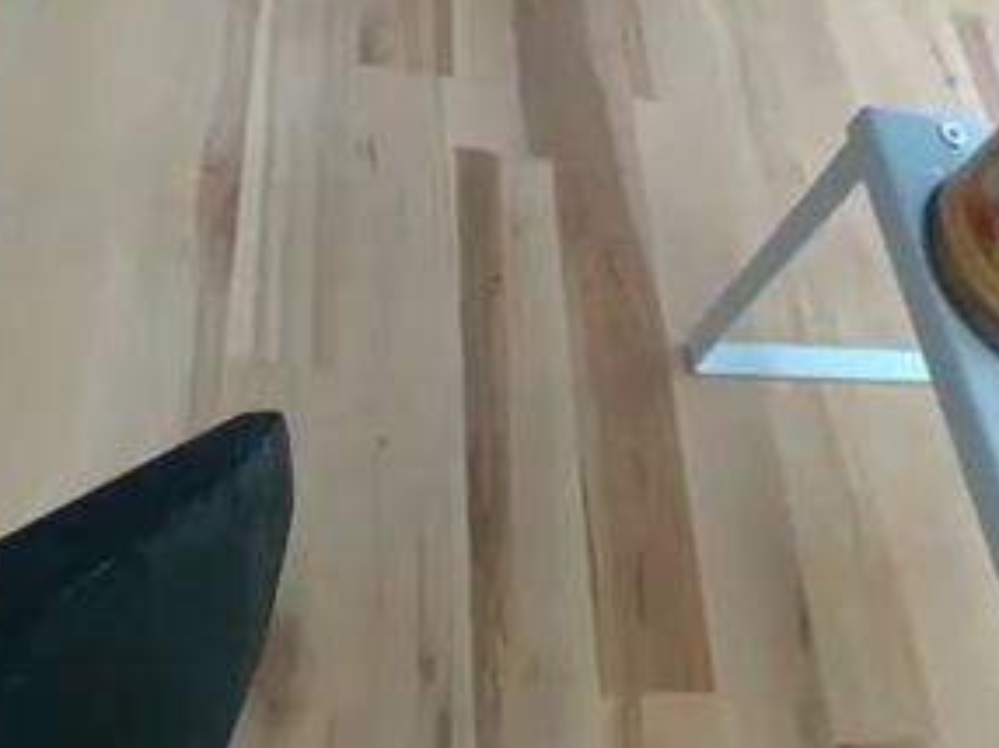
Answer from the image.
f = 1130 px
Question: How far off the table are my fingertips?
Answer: 28.3 cm.

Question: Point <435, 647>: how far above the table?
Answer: 0.0 cm.

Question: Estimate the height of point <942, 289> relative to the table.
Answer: 15.4 cm.

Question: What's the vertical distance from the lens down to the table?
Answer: 37.4 cm.

